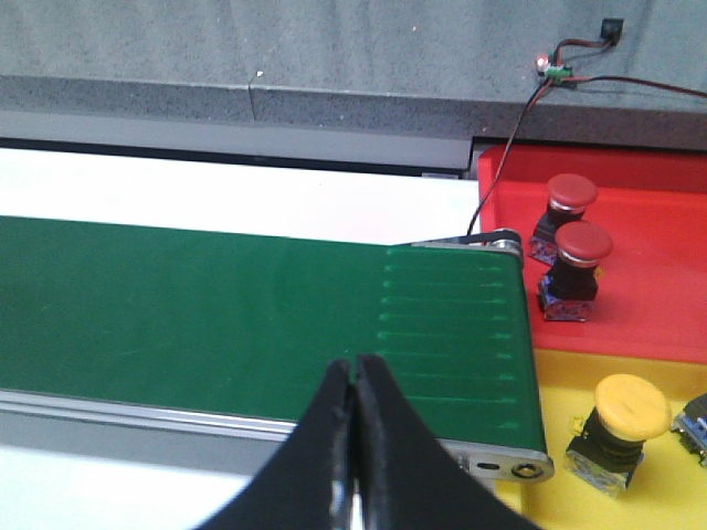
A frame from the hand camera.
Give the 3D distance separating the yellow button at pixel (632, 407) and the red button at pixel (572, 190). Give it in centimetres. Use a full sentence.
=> The red button at pixel (572, 190) lies at a distance from the yellow button at pixel (632, 407) of about 19 cm.
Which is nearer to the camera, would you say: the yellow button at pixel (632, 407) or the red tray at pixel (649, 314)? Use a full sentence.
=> In this photo, of the yellow button at pixel (632, 407) and the red tray at pixel (649, 314), the one closer to the camera is the yellow button.
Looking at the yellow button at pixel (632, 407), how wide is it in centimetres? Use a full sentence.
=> The true width of the yellow button at pixel (632, 407) is 4 cm.
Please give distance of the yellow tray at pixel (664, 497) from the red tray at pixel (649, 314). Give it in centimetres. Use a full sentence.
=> The distance of the yellow tray at pixel (664, 497) from the red tray at pixel (649, 314) is about 15 cm.
